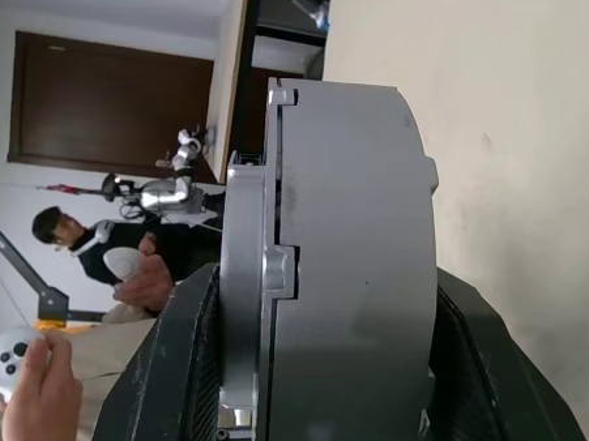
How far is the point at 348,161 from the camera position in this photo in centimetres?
8.1

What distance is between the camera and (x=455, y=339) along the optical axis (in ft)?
0.245

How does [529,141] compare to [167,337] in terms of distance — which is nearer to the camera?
[167,337]

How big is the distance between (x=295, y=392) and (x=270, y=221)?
0.082 feet

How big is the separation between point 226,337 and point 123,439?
2.4cm

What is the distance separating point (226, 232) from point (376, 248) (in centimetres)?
2.5

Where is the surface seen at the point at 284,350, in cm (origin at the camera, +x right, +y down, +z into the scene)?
(-0.2, 1.8, 7.3)

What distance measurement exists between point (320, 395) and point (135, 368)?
1.05 inches

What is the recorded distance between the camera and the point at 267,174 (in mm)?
78

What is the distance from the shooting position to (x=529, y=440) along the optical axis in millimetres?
65

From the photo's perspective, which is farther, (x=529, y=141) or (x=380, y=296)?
(x=529, y=141)

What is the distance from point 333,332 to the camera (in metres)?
0.074

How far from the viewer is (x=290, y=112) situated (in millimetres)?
87

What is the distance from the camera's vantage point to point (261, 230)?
8.1 centimetres

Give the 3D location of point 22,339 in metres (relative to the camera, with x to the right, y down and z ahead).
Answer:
(-0.293, 0.129, 0.534)

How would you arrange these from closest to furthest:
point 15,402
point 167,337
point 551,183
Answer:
1. point 167,337
2. point 551,183
3. point 15,402

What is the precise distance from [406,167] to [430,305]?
2.1 centimetres

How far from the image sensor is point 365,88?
96 millimetres

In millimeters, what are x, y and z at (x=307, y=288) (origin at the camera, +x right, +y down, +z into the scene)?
(2, 10, 73)

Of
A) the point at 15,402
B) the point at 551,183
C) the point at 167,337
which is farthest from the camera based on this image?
the point at 15,402

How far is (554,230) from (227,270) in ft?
0.659

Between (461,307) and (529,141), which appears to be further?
(529,141)

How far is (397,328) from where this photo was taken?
2.93 inches
